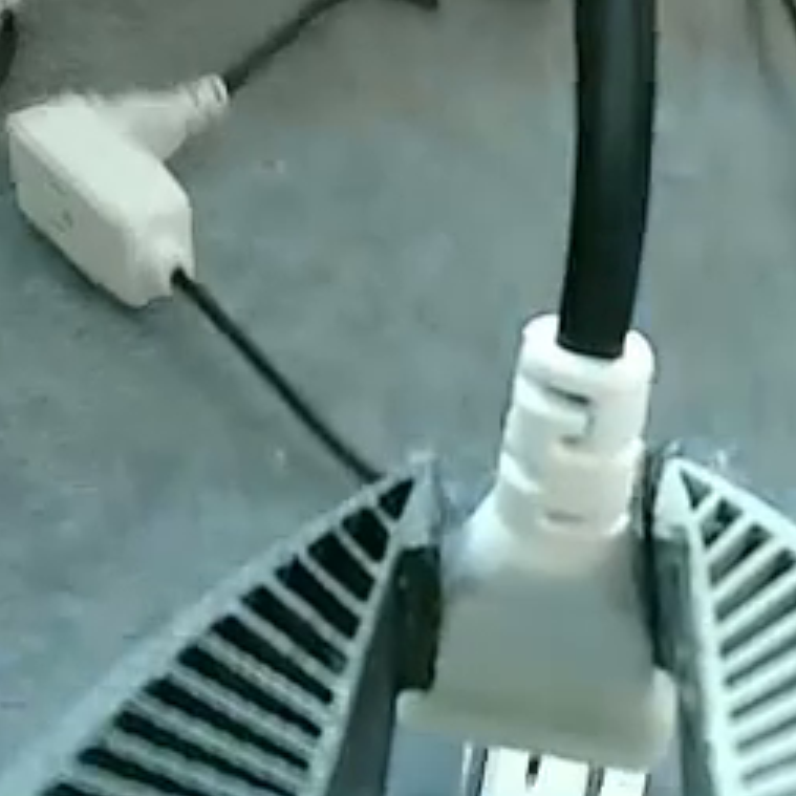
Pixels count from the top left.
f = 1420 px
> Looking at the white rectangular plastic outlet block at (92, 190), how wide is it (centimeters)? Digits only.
3.3
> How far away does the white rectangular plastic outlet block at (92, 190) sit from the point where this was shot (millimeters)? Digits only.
328
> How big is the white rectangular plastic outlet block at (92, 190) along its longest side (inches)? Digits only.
2.2
